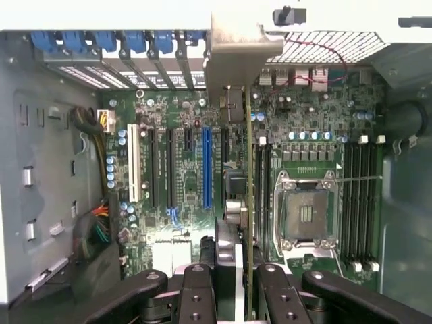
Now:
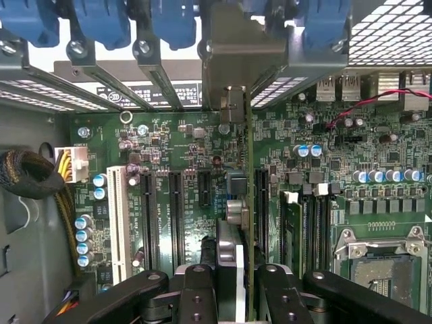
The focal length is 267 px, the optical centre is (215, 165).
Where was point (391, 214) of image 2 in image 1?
[312, 162]
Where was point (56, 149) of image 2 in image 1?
[98, 111]
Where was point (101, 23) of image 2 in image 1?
[135, 43]
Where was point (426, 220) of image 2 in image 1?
[337, 167]
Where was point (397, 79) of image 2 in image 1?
[307, 71]
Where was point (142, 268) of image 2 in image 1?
[147, 192]
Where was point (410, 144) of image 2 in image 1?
[326, 116]
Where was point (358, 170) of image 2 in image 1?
[291, 132]
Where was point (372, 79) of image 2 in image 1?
[293, 72]
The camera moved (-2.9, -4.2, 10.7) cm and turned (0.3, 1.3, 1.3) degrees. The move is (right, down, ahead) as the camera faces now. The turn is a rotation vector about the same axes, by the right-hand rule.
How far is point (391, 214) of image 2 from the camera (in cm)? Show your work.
Match in image 1: (312, 162)
Lens distortion: small
Without the rotation = (312, 162) rotated by (-0.3, -1.3, -1.3) degrees = (305, 161)
Shift in x = 305 − 391 = -86 px
Pixels from centre = 305 − 215 = 90 px
Depth = (focal length × move right − pixels from centre × move ahead) ÷ shift = (267 × (-2.9) − 90 × 10.7) ÷ (-86) = (-774.3 − 963) ÷ (-86) = -1737.3 ÷ (-86) = 20.2 cm
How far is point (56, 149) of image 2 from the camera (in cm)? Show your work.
Match in image 1: (98, 111)
Lens distortion: small
Without the rotation = (98, 111) rotated by (-0.3, -1.3, -1.3) degrees = (90, 115)
Shift in x = 90 − 56 = 34 px
Pixels from centre = 90 − 215 = -125 px
Depth = (focal length × move right − pixels from centre × move ahead) ÷ shift = (267 × (-2.9) − (-125) × 10.7) ÷ 34 = (-774.3 − (-1337.5)) ÷ 34 = 563.2 ÷ 34 = 16.6 cm
